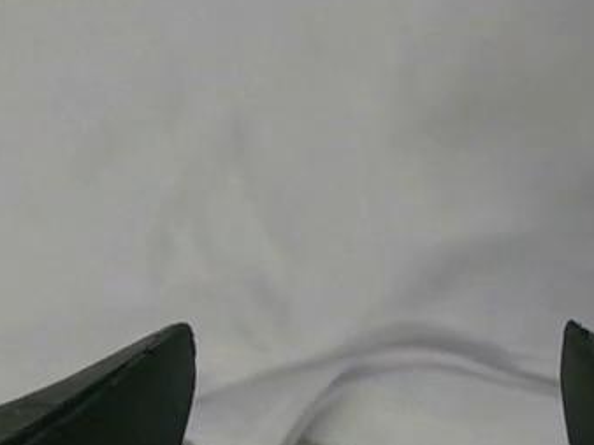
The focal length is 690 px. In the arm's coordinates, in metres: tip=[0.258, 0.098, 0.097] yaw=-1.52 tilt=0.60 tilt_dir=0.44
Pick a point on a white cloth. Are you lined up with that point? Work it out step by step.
White cloth: at (371, 109)
Spot straight below the gripper: (451, 231)
Error right in the image: about -0.027 m
Error up in the image: about 0.039 m
Image right, in the arm's axes = (cos(yaw), sin(yaw)) = (cos(-1.52), sin(-1.52)) = (0.051, -0.999)
Image up, in the arm's axes = (-sin(yaw), cos(yaw)) = (0.999, 0.051)
Move = error right * image right + error up * image up = -0.027 * (0.051, -0.999) + 0.039 * (0.999, 0.051) = (0.038, 0.029) m
Target = tip + move = (0.258, 0.098) + (0.038, 0.029) = (0.296, 0.127) m
Distance to move = sqrt(0.038^2 + 0.029^2) = 0.048 m
Lined up (within 0.02 m)? 0.048 >= 0.02, so no
